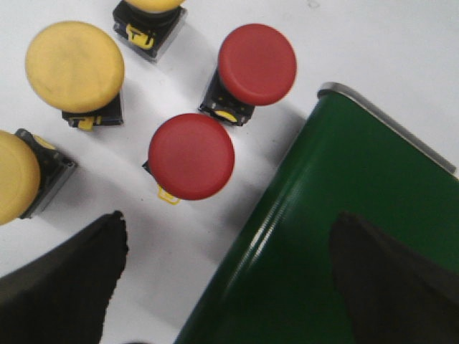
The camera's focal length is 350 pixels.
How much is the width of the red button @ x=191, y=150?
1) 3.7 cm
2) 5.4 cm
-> 1
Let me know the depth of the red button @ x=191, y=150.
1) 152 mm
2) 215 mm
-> 1
